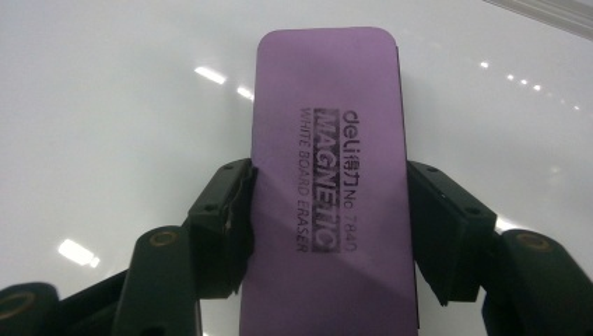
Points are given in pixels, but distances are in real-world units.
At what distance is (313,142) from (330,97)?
0.050 ft

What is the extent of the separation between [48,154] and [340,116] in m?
0.134

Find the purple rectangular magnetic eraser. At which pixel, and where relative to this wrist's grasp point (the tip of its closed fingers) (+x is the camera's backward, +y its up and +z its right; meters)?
(329, 160), offset (0.025, 0.009, 0.001)

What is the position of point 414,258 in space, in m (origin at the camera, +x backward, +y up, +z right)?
(-0.082, -0.025, 0.032)

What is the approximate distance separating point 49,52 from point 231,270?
158mm

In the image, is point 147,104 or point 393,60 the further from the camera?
point 147,104

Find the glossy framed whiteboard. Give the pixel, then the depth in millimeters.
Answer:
[105, 140], 138 millimeters

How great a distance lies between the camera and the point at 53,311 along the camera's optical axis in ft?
0.165

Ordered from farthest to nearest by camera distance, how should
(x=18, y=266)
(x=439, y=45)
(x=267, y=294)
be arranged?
(x=439, y=45) → (x=18, y=266) → (x=267, y=294)

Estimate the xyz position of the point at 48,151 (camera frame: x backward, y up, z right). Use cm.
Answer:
(-13.7, 0.7, -11.2)

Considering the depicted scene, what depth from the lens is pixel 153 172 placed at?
0.133 meters

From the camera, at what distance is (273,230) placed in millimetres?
84

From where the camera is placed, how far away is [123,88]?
0.145m

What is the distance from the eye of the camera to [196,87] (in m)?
0.144

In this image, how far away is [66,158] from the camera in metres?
0.136

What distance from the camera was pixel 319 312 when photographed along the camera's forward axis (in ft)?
0.254

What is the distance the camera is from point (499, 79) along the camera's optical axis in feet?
0.467

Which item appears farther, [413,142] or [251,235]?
[413,142]

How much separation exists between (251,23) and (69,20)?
95 mm
